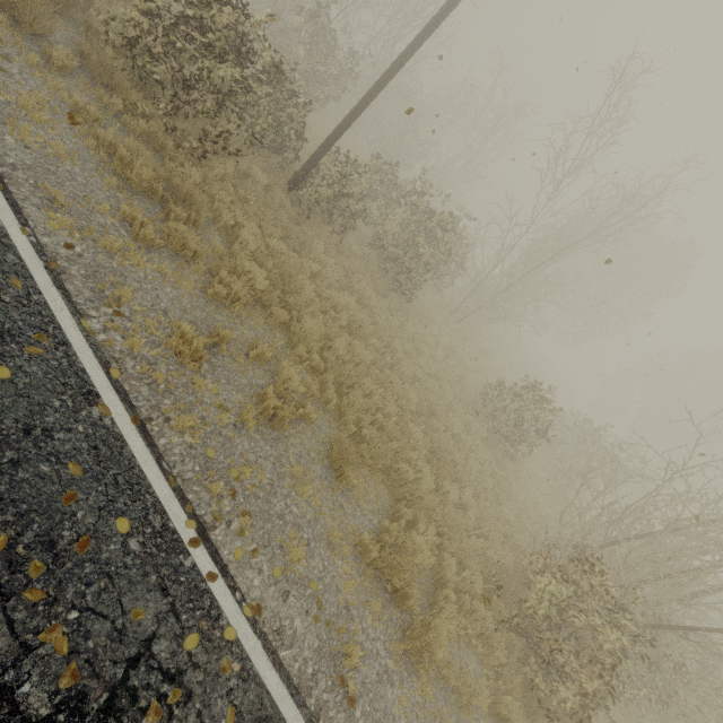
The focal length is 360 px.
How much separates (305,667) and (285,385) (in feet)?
12.1

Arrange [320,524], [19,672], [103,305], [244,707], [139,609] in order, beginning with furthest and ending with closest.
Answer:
[320,524], [103,305], [244,707], [139,609], [19,672]

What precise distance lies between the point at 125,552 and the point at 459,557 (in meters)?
6.68

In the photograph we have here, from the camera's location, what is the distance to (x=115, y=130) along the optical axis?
6820 millimetres

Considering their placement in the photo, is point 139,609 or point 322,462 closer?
point 139,609

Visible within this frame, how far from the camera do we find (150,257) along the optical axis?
579 cm

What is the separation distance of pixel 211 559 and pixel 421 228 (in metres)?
12.1

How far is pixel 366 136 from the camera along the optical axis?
27.1m

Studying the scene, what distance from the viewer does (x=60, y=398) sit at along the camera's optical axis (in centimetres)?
362

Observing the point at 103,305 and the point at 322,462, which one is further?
the point at 322,462

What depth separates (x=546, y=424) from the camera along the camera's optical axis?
11781 millimetres

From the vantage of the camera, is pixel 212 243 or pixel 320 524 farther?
pixel 212 243

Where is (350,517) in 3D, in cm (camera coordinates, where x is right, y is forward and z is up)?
(-18, 601, -260)

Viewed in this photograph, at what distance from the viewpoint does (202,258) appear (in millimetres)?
6523

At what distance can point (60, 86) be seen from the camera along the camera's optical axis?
6188 mm

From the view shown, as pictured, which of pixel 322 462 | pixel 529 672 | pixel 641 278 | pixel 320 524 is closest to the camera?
pixel 320 524

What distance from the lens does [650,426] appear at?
1065 inches

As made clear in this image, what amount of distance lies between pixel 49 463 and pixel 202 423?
1.74m

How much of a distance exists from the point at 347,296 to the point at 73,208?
5.89 metres

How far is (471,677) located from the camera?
6141 millimetres

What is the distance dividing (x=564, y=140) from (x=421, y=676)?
17419 mm
